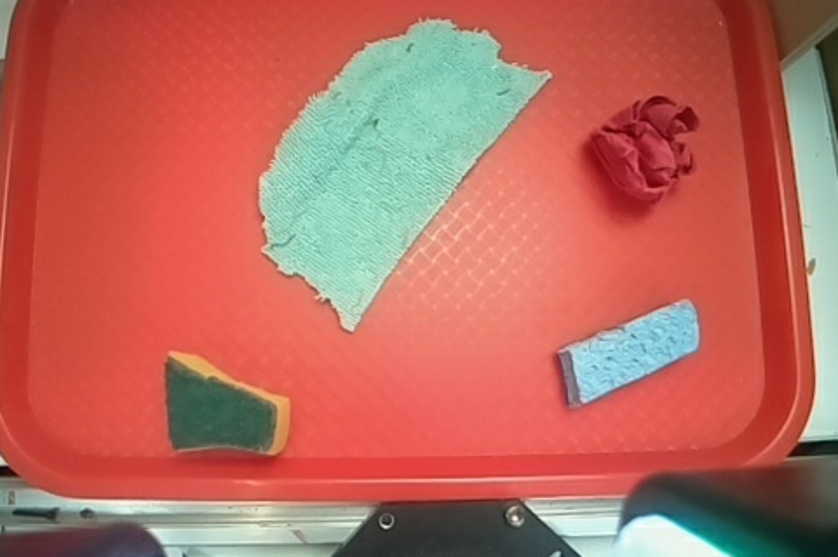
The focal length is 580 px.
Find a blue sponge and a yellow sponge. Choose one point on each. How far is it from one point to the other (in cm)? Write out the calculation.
Blue sponge: pixel (629, 354), depth ~ 28.7 cm
Yellow sponge: pixel (227, 408), depth ~ 26.5 cm
Offset across the image ~ 19.7 cm
Depth offset = 28.7 - 26.5 = 2.2 cm
Straight-line distance = sqrt(offset across the image**2 + depth offset**2) = sqrt(19.7**2 + 2.2**2) = 19.8 cm
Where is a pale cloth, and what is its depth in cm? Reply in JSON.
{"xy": [391, 162], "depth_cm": 30.0}
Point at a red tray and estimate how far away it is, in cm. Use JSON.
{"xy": [398, 467], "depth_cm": 28.0}
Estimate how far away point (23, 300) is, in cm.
28.4
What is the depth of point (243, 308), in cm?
29.2
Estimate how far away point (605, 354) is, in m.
0.29
